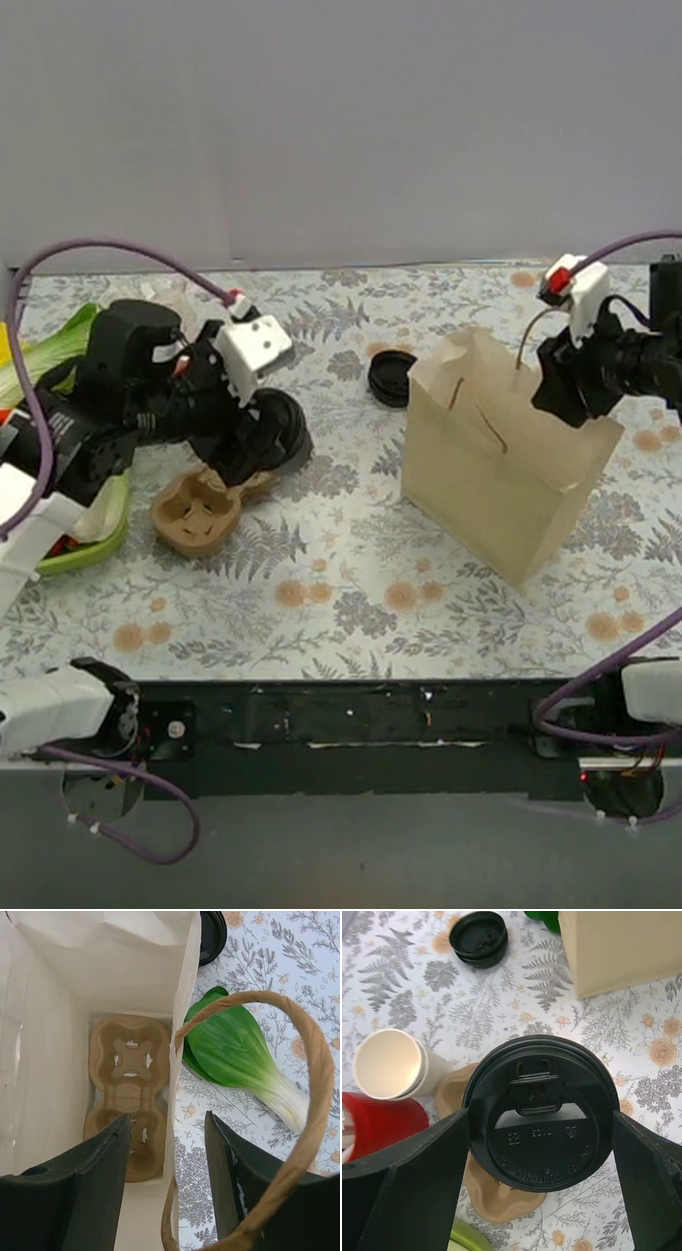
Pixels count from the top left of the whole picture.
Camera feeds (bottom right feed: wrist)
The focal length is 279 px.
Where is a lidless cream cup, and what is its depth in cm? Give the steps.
Position in the image: (390, 1063)
Edge pixels: (375, 1098), (418, 1040)
Size in pixels = √((418 - 375)² + (1098 - 1040)²) = 72 px
Real size ≈ 8.5 cm
Depth = focal length · real size / size in pixels = 279 · 8.5 / 72 = 32.9 cm
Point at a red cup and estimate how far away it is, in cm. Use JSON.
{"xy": [372, 1123], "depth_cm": 32.6}
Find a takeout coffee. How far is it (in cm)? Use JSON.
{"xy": [540, 1111], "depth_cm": 14.2}
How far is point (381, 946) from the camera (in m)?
0.49
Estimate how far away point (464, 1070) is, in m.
0.39
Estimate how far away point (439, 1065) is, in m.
0.39
